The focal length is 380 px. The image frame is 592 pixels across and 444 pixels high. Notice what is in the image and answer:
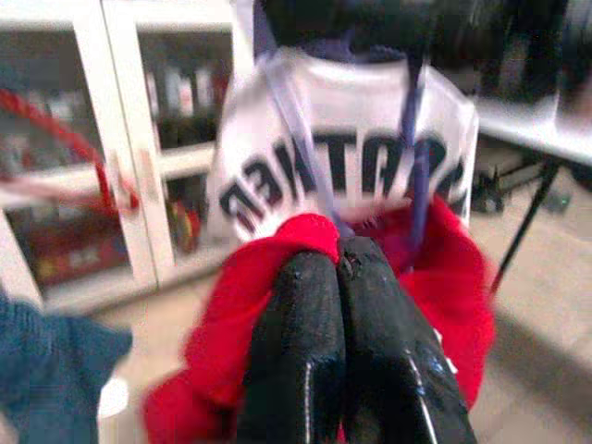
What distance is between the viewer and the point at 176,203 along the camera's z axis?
3.467 ft

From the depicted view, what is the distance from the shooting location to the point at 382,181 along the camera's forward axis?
0.551 metres

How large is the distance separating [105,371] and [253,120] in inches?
14.14

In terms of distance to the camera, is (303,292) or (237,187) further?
(237,187)

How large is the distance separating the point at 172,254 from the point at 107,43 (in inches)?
22.65

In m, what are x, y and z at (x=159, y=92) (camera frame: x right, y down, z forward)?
(-0.346, -0.324, 0.929)

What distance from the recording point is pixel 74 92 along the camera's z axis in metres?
0.833

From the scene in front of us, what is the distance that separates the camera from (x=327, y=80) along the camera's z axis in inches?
19.27

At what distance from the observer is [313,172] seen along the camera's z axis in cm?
56.1

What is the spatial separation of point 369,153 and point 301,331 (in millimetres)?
497

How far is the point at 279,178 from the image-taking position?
0.567 meters

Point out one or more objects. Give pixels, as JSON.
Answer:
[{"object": "red cloth", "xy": [305, 227]}]

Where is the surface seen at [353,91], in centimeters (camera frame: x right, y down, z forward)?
(7.3, -17.2, 49.1)

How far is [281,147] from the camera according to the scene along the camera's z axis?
1.790 feet

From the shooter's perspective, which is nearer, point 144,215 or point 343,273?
point 343,273

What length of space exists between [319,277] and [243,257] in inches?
0.95

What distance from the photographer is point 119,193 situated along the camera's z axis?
3.105ft

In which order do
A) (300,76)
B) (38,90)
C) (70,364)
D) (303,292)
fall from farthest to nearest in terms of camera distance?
(38,90)
(300,76)
(70,364)
(303,292)
